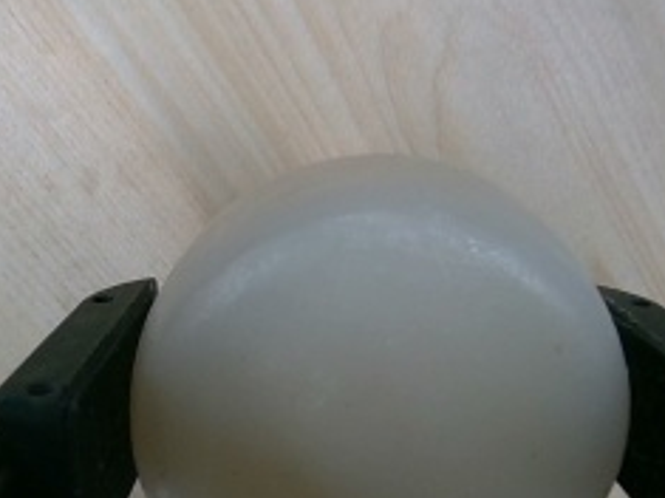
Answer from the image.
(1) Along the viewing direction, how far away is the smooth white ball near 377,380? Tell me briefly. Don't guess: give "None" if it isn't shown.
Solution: The estimated depth of the smooth white ball near 377,380 from the camera is 72 mm.
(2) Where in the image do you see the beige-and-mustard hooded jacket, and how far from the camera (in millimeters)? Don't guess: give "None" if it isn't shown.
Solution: None
